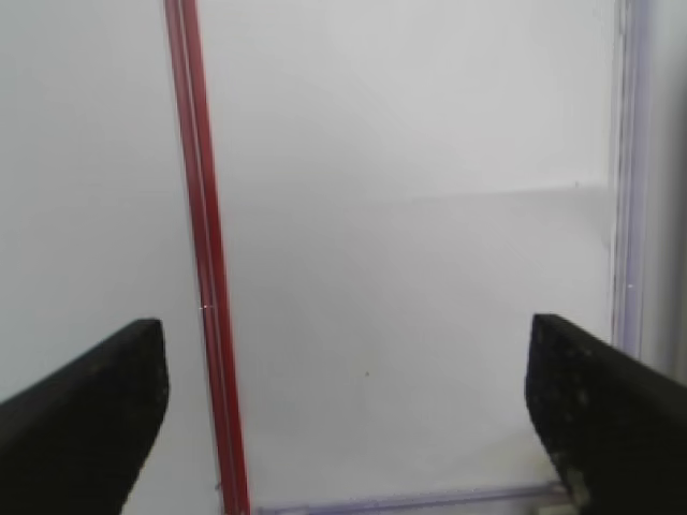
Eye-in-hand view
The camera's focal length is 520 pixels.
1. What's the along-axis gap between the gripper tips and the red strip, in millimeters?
76mm
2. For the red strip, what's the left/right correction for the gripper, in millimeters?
50mm left
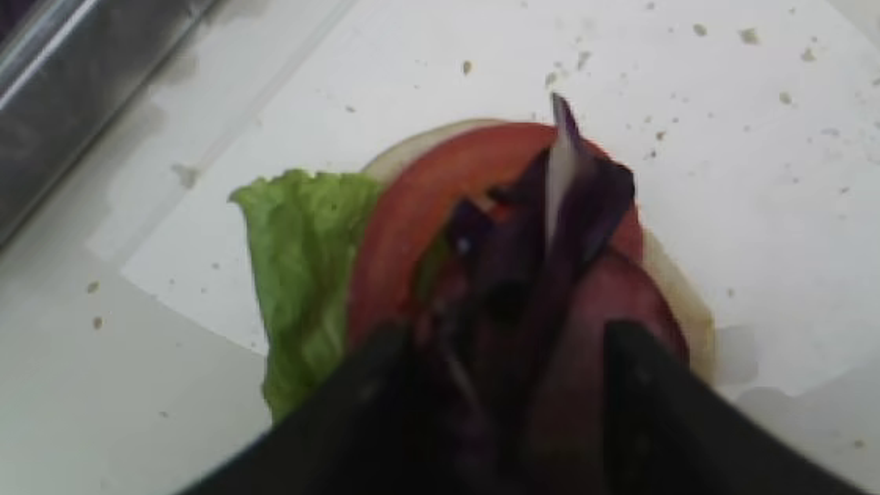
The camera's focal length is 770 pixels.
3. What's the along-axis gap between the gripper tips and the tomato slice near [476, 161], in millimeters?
39mm
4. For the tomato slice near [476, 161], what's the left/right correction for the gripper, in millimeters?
6mm left
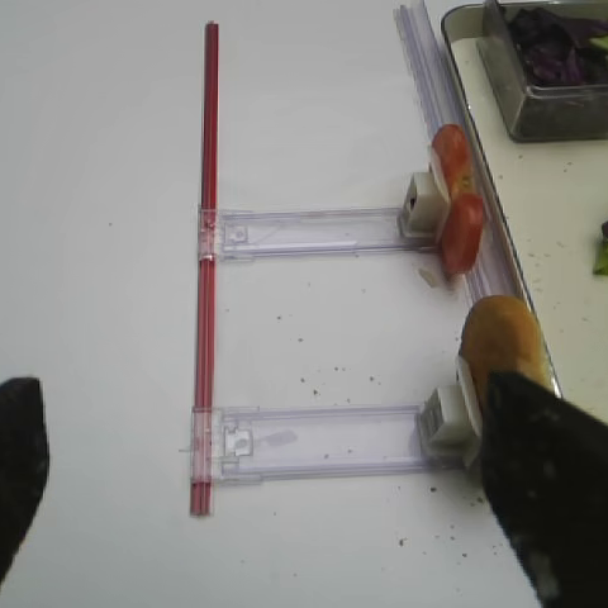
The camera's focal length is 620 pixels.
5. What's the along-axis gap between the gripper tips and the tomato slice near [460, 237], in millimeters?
225mm
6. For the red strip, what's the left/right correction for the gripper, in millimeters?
32mm left
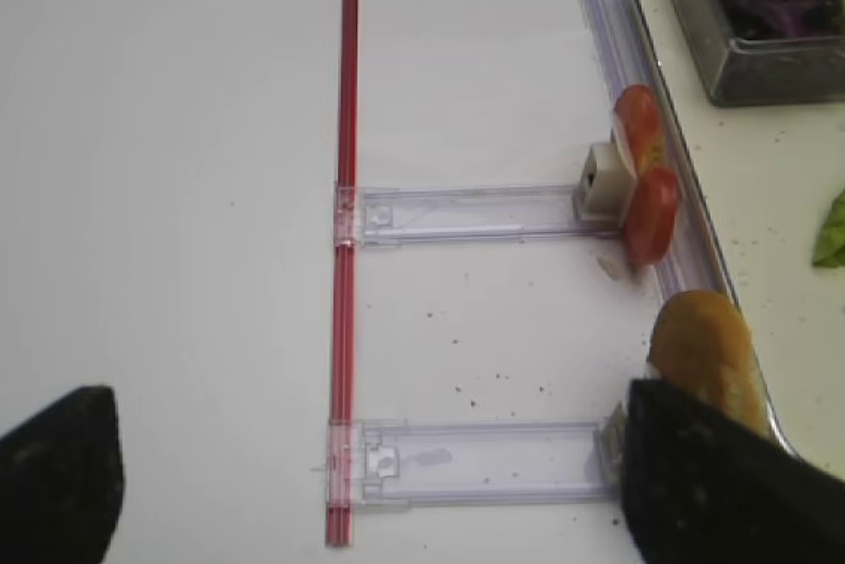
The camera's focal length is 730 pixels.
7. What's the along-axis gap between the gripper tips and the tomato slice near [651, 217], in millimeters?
220mm
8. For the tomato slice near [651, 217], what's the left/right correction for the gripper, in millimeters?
132mm right
